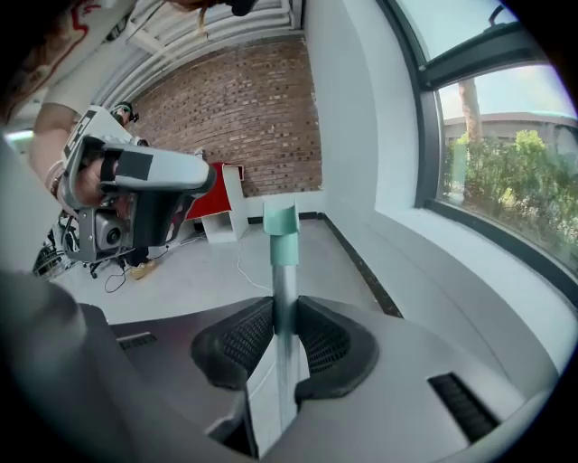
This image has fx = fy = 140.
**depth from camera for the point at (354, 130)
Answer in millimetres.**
614 millimetres.

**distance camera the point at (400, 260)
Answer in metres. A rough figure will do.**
0.40 metres.

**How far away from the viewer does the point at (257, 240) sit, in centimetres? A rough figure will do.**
127 centimetres.

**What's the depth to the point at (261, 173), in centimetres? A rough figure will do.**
155 centimetres.

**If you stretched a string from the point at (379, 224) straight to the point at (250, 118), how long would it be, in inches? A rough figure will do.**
66 inches.

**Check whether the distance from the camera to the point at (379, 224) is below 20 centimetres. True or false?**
False.

